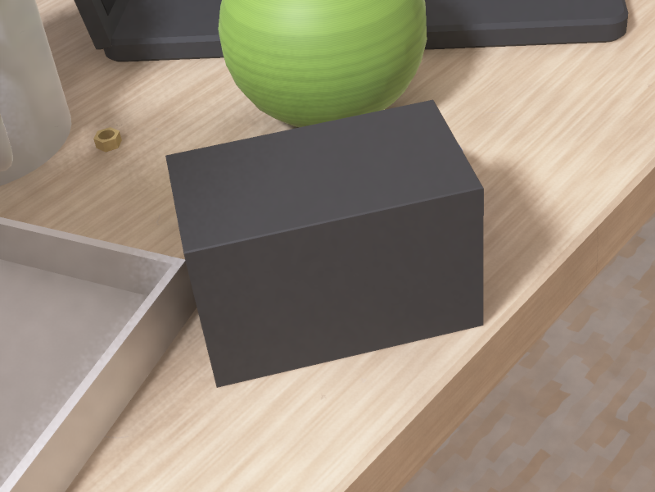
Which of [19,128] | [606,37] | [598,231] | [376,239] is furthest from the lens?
[606,37]

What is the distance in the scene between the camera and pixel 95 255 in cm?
36.0

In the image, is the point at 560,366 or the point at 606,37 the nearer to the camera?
the point at 606,37

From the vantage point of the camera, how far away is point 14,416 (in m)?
0.33

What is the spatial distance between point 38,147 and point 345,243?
179 mm

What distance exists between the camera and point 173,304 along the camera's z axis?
1.132 feet

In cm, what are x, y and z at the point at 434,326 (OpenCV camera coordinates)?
(3.4, 2.6, 33.6)

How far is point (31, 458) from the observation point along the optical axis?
0.29 metres

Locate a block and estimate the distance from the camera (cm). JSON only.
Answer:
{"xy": [330, 240], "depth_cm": 30.3}

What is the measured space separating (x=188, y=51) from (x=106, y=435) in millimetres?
218

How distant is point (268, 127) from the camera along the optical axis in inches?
17.28

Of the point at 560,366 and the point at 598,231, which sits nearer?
the point at 598,231

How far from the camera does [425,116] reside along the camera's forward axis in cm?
33.3

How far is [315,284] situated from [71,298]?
0.329ft

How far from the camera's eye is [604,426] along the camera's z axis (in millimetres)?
1333

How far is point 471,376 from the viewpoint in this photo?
1.112ft

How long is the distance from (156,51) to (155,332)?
189 mm

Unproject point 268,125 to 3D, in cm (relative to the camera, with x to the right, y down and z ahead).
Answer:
(-2.5, -5.0, 44.0)
